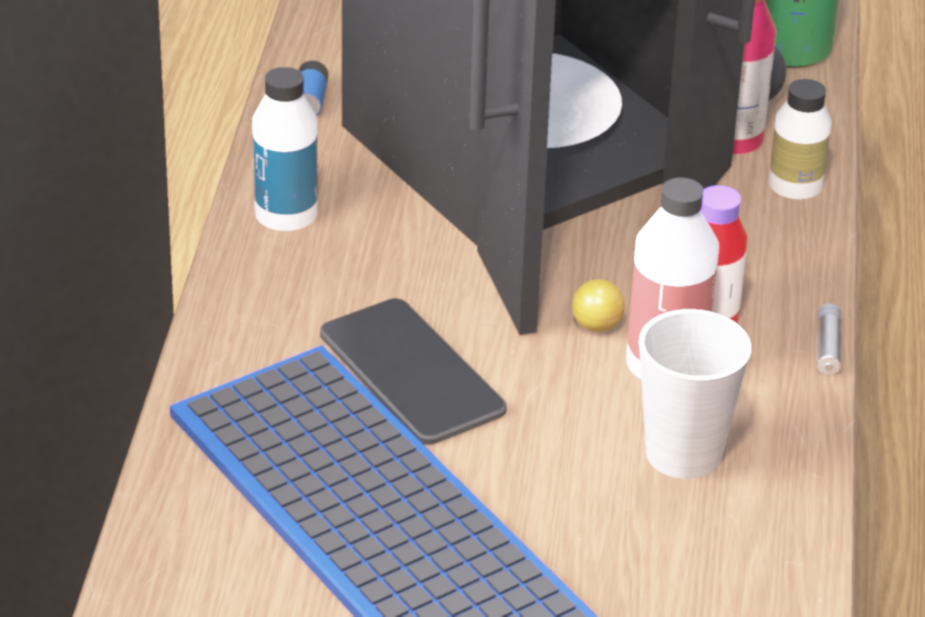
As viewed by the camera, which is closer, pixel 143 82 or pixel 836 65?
pixel 836 65

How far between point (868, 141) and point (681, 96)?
1384 mm

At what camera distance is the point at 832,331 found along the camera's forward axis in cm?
202.4

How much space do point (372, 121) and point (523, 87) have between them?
311 millimetres

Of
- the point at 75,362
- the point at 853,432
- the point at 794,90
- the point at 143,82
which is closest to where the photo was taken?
the point at 853,432

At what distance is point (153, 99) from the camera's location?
9.133 feet

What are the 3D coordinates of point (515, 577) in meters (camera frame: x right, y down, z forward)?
(0.035, 0.181, 1.810)

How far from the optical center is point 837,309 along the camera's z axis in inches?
80.63

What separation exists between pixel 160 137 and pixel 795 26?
0.802 meters

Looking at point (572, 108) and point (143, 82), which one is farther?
point (143, 82)

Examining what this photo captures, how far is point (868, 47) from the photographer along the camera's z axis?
140.86 inches

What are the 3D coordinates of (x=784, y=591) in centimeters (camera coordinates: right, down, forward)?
(21.8, 19.1, 182.7)

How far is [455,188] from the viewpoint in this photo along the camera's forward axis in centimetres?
212.5

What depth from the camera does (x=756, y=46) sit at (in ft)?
7.135

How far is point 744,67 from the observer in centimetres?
218.5

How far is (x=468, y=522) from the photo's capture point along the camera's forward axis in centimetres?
184.8

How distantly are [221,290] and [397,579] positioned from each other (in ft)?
1.192
